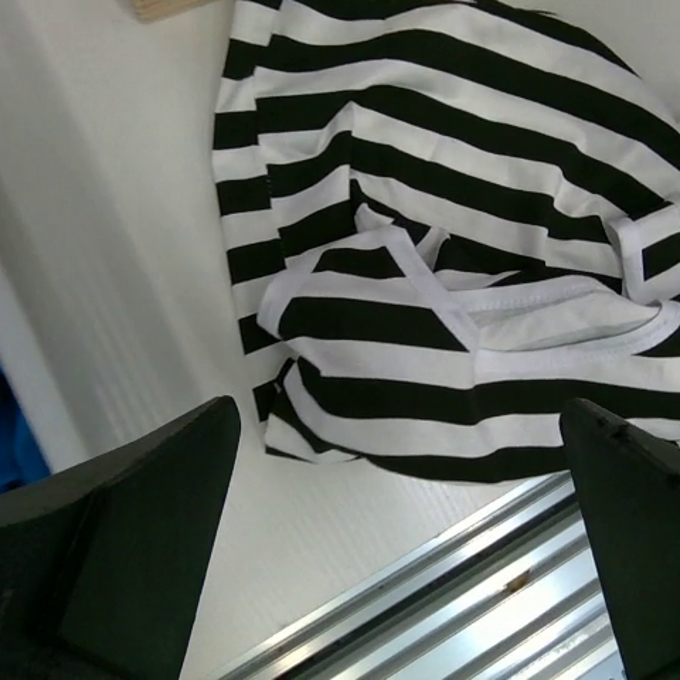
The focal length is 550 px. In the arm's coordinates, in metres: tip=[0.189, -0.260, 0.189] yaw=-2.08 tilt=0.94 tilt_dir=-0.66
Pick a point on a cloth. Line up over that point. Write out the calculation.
Cloth: pixel (483, 123)
Going straight down, the gripper lands at: (356, 398)
Gap right in the image: about 0.083 m
Gap up in the image: about 0.169 m
Image right, in the arm's axes = (cos(yaw), sin(yaw)) = (cos(-2.08), sin(-2.08)) = (-0.487, -0.873)
Image up, in the arm's axes = (-sin(yaw), cos(yaw)) = (0.873, -0.487)
Move = gap right * image right + gap up * image up = 0.083 * (-0.487, -0.873) + 0.169 * (0.873, -0.487) = (0.107, -0.155) m
Goal = tip + move = (0.189, -0.260) + (0.107, -0.155) = (0.296, -0.415) m
Length of the move = sqrt(0.107^2 + (-0.155)^2) = 0.188 m
Lined up before the move (within 0.02 m)? 0.188 >= 0.02, so no
